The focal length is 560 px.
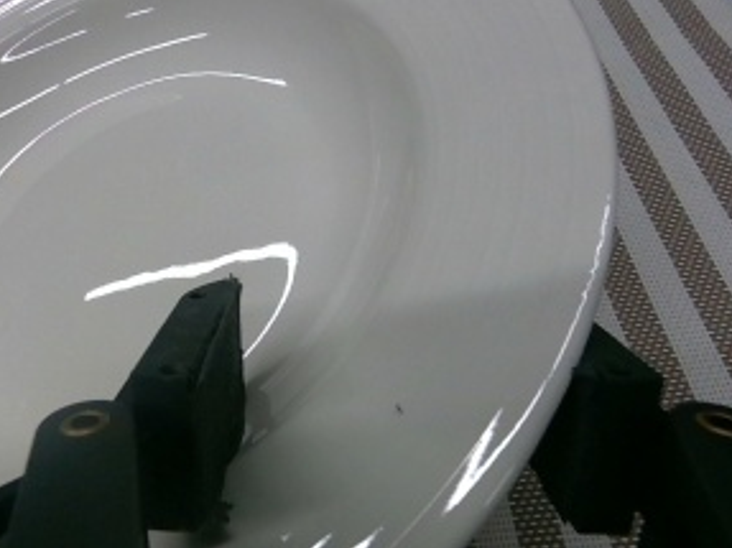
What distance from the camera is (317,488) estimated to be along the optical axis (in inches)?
2.68

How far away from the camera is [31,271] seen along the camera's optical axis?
136 millimetres

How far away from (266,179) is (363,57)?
34 mm

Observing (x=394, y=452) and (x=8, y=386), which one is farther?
(x=8, y=386)

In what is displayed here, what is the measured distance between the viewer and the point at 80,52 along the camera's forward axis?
0.162m

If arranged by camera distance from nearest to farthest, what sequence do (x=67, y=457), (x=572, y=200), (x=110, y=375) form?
1. (x=67, y=457)
2. (x=572, y=200)
3. (x=110, y=375)

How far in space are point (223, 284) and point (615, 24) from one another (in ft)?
0.793

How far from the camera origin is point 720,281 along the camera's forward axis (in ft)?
0.597

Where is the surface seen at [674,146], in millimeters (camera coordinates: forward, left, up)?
(213, -112, 47)

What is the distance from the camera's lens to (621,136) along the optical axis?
0.722ft

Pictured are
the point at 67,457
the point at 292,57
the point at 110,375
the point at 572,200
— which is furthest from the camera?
the point at 292,57

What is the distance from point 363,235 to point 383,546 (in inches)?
2.06

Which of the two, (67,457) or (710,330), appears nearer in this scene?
(67,457)

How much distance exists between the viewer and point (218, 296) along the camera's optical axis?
8.1 centimetres

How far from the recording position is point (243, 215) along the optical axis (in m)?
0.122

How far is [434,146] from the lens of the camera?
0.089 meters

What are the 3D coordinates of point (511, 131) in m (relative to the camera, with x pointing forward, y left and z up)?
(0.085, -0.021, 0.021)

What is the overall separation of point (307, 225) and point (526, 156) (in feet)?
0.149

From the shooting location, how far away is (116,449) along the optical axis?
0.186 ft

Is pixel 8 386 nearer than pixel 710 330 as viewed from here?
Yes

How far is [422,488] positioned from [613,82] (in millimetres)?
220

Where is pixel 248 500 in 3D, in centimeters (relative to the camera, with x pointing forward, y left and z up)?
(6.9, 1.5, -2.9)

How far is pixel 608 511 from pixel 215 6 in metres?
0.147
